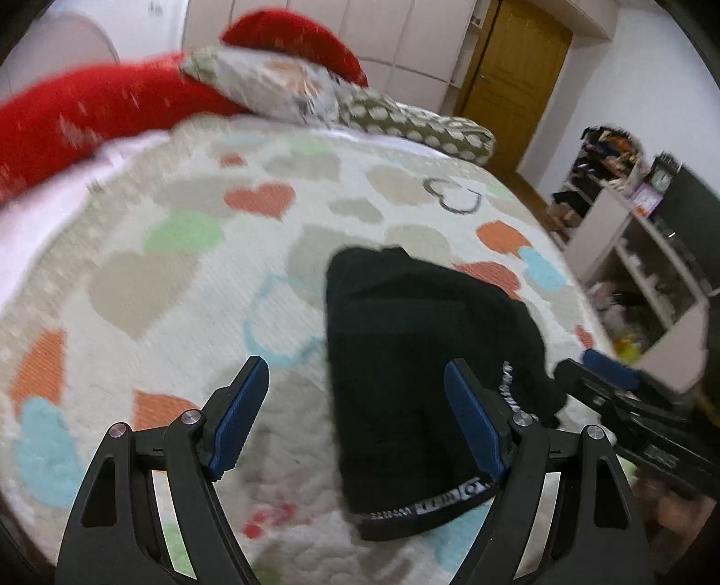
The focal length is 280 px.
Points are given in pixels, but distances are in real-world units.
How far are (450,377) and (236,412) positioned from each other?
82 millimetres

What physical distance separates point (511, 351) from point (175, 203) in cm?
39.6

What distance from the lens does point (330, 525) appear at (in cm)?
12.1

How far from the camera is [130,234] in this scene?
23.3cm

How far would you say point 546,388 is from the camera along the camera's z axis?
6.96 inches

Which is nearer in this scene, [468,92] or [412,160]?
[412,160]

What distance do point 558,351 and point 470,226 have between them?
0.22 metres

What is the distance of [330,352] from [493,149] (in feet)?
2.39

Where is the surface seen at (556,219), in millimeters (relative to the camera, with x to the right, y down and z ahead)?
(1626, -602, 1837)

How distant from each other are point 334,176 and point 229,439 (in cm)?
39.8

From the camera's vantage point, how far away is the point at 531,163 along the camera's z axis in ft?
7.95

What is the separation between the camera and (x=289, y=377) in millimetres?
184

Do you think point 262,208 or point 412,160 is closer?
point 262,208

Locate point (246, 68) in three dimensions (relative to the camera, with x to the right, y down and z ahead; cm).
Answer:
(-25.7, -51.2, 44.7)

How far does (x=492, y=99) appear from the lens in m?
2.07

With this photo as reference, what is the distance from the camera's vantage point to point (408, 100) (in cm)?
171.8

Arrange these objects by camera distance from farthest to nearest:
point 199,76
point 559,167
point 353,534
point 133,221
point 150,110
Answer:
point 559,167, point 199,76, point 150,110, point 133,221, point 353,534

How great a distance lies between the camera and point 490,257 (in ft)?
1.14

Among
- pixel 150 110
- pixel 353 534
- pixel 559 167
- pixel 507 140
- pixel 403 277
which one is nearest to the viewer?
pixel 353 534

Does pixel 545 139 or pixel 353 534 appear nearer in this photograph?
pixel 353 534

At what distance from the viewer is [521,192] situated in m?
2.38

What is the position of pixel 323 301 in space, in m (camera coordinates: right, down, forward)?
(-0.031, 0.007, 0.237)

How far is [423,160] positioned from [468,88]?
2417mm
